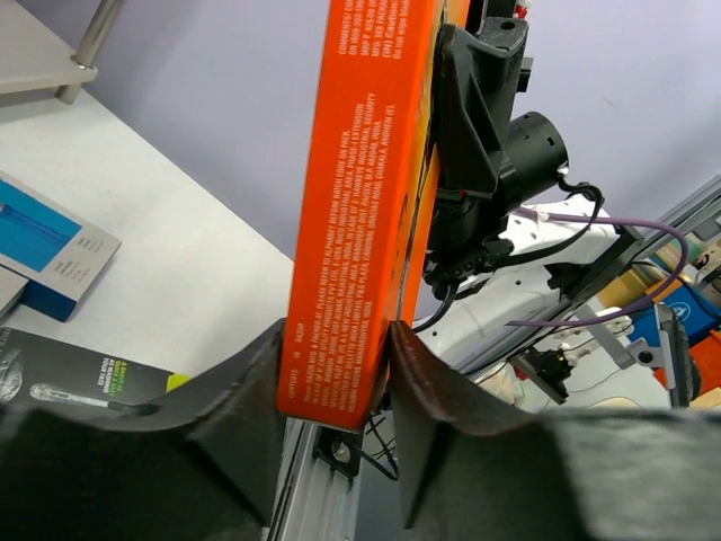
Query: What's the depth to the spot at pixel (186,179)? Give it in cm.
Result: Somewhere near 74.8cm.
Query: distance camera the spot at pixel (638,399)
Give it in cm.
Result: 244.4cm.
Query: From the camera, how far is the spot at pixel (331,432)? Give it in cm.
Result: The spot at pixel (331,432) sits about 57.5cm away.
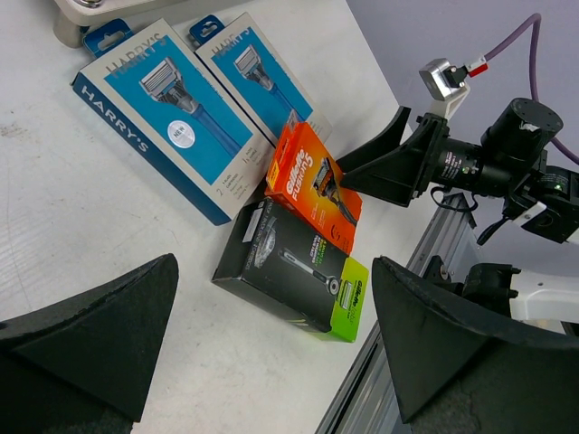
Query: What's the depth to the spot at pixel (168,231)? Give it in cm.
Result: Somewhere near 35.7cm.
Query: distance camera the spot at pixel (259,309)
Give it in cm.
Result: 41.0cm.
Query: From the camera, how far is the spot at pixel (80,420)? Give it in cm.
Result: The spot at pixel (80,420) sits about 8.1cm away.
